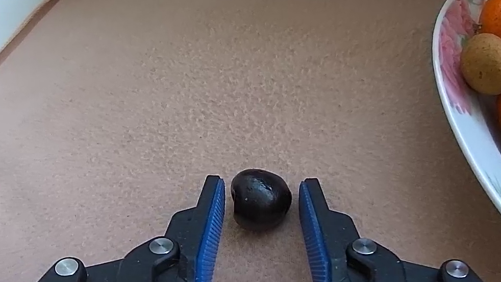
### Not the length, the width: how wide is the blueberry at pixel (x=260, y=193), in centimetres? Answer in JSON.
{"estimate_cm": 2.3}

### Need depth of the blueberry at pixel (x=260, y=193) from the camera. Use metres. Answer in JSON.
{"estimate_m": 0.115}

